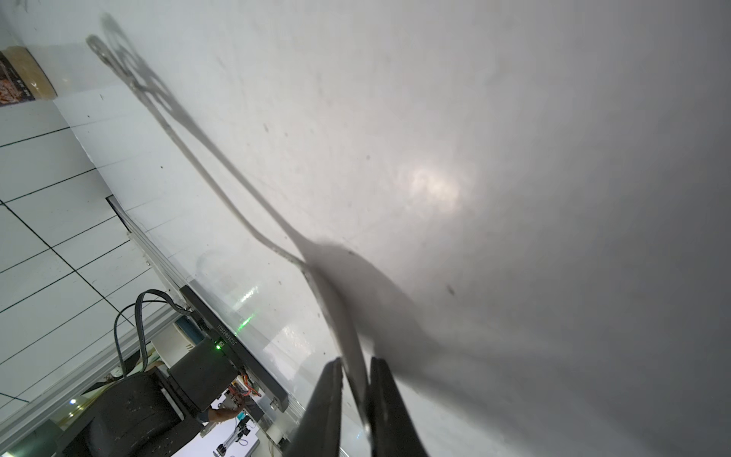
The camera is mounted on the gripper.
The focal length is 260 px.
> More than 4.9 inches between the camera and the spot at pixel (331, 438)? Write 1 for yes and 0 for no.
0
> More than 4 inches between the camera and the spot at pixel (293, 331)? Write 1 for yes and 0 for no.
1
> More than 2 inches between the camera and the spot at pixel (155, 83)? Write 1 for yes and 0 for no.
1
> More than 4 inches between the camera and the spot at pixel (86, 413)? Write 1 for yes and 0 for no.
1
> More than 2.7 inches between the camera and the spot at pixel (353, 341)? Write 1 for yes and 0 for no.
1
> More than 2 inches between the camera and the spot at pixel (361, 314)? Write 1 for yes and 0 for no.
1
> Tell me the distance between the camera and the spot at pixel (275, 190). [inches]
I'd say 2.9 inches.
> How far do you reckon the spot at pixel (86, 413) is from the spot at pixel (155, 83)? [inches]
Somewhere around 11.4 inches.
